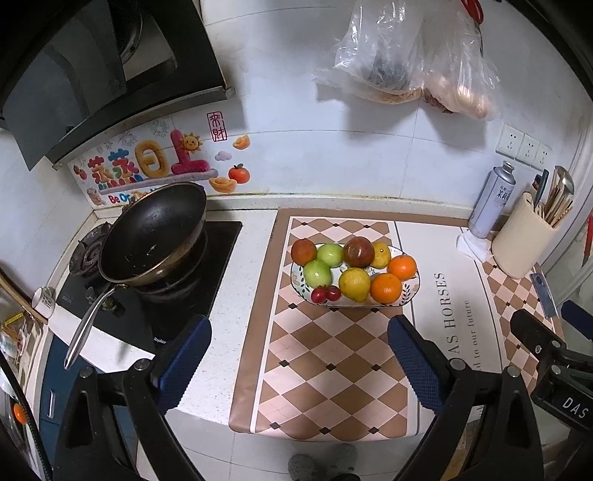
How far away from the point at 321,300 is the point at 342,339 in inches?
3.33

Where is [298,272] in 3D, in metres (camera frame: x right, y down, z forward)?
(0.000, 0.044, 0.479)

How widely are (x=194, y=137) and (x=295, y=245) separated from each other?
1.279ft

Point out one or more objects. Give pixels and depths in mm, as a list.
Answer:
- stove (208, 281): 494 mm
- worktop (251, 255): 544 mm
- black wok (152, 237): 518 mm

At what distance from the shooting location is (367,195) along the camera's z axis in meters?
0.595

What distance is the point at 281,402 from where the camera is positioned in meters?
0.327

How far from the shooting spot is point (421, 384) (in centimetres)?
7.3

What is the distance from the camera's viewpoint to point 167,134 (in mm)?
482

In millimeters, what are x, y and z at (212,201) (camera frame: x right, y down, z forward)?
(-260, -152, 648)

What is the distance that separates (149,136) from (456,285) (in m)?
0.895

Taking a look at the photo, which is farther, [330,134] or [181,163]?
[181,163]

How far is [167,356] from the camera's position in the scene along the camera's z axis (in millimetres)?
73

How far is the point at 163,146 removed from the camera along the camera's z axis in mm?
512

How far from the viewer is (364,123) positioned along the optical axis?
1.432 ft

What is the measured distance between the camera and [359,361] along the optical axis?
36.6cm

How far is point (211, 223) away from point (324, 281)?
1.270ft

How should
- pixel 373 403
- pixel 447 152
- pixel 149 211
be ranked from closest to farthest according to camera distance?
pixel 373 403, pixel 447 152, pixel 149 211

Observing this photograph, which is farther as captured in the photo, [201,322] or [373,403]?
[373,403]
